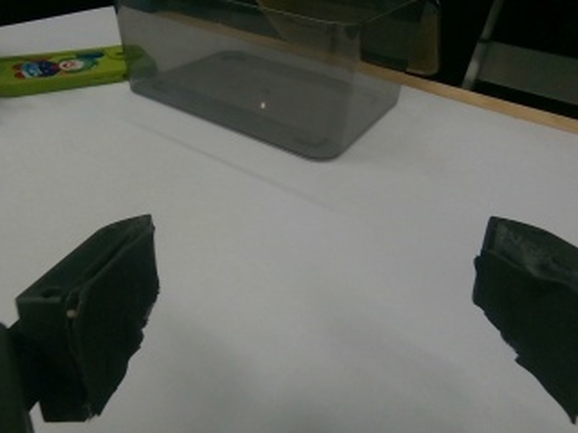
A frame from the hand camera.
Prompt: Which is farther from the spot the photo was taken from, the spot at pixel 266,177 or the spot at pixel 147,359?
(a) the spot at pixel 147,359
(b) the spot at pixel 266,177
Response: b

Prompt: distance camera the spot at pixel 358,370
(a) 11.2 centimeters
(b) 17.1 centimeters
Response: b

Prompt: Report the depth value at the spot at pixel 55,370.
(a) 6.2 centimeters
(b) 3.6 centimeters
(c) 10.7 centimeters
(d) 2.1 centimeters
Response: a

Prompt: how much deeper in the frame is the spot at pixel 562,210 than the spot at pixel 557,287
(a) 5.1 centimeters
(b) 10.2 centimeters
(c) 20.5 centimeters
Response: c

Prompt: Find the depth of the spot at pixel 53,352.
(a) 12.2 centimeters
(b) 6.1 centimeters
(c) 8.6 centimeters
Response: b

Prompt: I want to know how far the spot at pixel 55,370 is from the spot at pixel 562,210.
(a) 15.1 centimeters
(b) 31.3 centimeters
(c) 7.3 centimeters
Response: b

